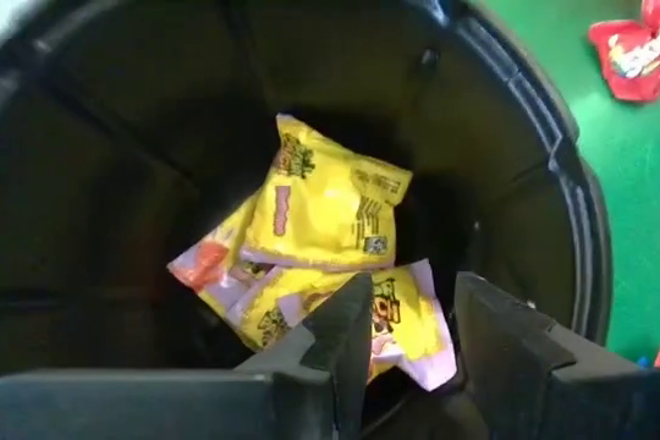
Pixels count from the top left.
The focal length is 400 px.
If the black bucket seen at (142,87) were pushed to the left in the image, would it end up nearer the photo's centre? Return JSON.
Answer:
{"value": "no"}
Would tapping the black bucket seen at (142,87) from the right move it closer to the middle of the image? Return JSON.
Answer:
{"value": "no"}
